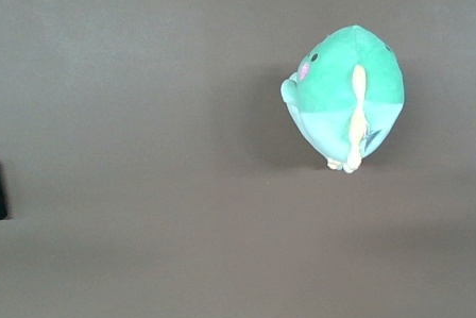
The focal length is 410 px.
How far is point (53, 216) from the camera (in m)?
0.568
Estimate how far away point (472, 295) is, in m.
0.610
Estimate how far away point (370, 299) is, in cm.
60.8
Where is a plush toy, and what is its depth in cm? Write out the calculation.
Location: (344, 94)
Endpoints: (307, 138), (390, 50)
Apparent size = sqrt((390 - 307)**2 + (138 - 50)**2) = 121 px
Actual size ~ 11.5 cm
Distance = focal length * actual size / apparent size = 410 * 11.5 / 121 = 39.0 cm
